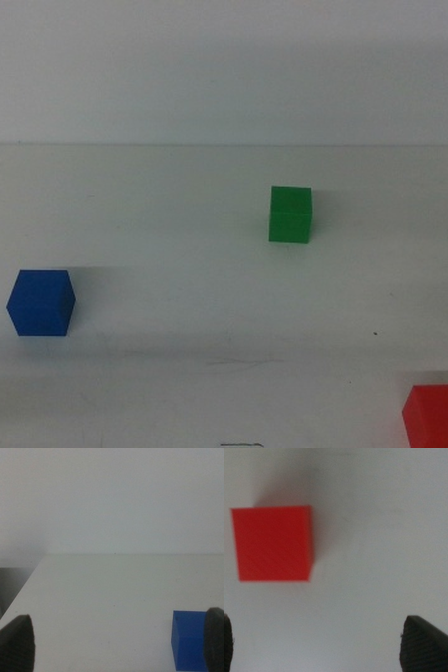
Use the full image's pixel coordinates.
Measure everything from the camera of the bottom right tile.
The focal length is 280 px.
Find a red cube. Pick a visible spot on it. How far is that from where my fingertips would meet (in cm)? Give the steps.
Where the fingertips would meet: pixel (314, 637), depth: about 11.9 cm
Red cube: pixel (271, 543), depth: about 17.9 cm
Forward = object depth - fingertip depth = 17.9 - 11.9 = 6.0 cm
Right of the fingertips: about -2.4 cm
Down from the fingertips: about -4.3 cm
Straight-line distance = sqrt(forward^2 + right^2 + down^2) = sqrt(6.0^2 + (-2.4)^2 + (-4.3)^2) = 7.8 cm
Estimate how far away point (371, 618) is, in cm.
24.0
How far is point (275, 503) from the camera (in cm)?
22.8
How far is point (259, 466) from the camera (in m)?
0.22
